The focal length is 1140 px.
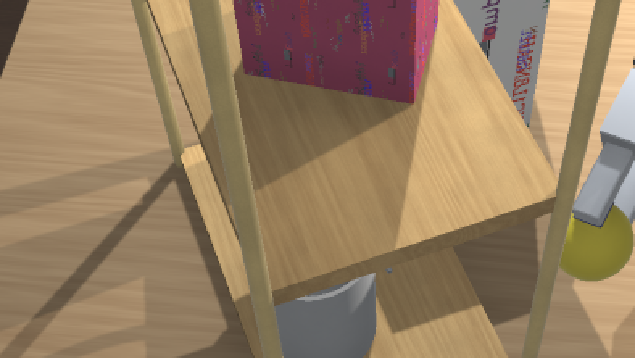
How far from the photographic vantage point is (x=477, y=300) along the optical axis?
82.4 centimetres

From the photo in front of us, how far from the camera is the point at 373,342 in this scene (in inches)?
31.85

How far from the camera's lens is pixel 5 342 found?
844mm

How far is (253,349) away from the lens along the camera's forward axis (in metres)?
0.811

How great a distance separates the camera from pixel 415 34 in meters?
0.588

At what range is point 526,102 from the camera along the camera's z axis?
0.903 metres

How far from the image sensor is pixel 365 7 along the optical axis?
0.583 meters

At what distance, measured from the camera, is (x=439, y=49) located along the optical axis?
0.657 metres

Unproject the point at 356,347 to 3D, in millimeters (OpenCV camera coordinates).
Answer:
(27, 117, 782)

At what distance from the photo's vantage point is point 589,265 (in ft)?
2.344
